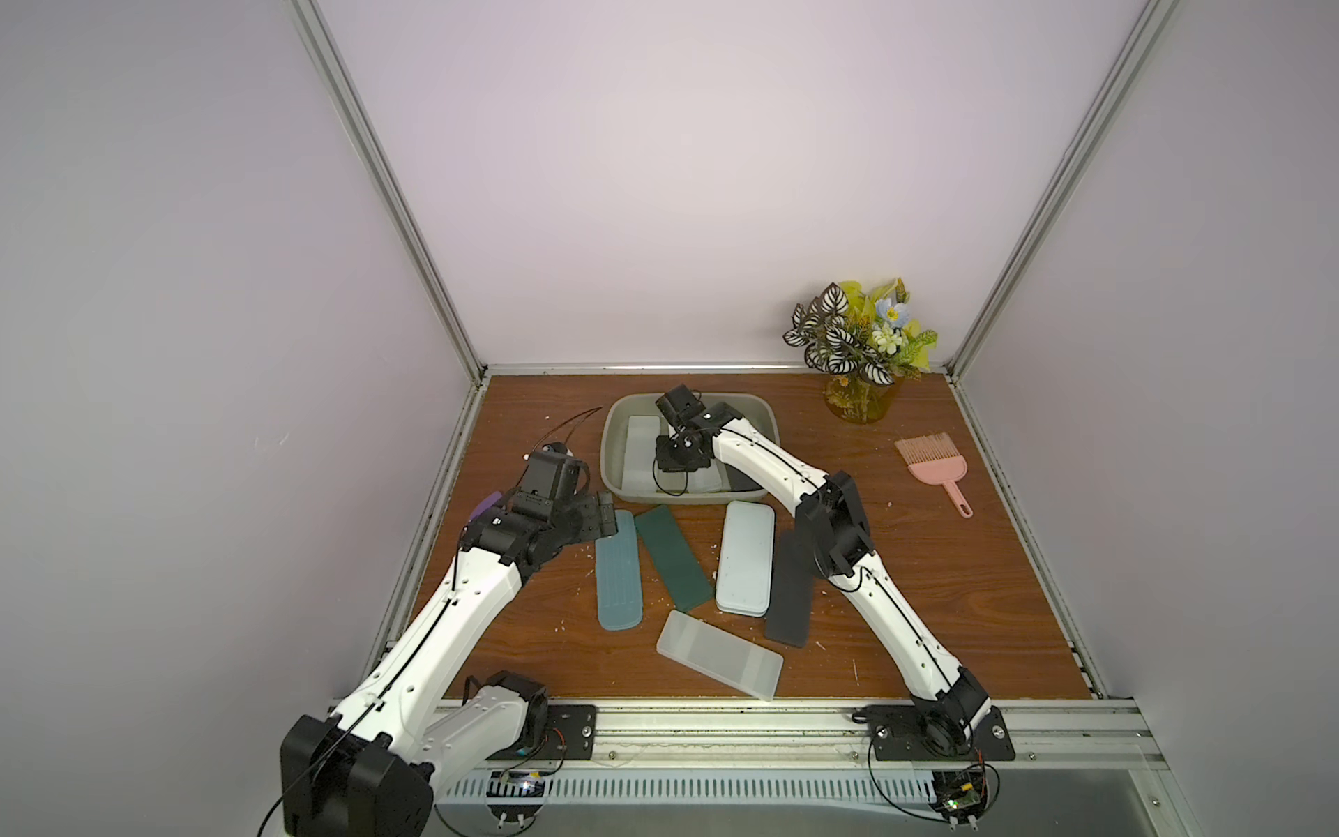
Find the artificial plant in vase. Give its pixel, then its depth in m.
(865, 344), 0.931 m
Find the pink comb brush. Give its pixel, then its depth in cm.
(934, 460), 105.9 cm
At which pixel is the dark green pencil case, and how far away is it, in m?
(685, 584), 0.895 m
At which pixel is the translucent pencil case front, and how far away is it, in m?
(729, 659), 0.804 m
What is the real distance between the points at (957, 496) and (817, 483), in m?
0.491
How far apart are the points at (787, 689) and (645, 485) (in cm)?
43.2
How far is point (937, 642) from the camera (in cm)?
67.7
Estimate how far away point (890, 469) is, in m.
1.064
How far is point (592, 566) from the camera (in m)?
0.916
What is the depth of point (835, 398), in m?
1.122
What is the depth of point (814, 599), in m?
0.877
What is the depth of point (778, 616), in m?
0.856
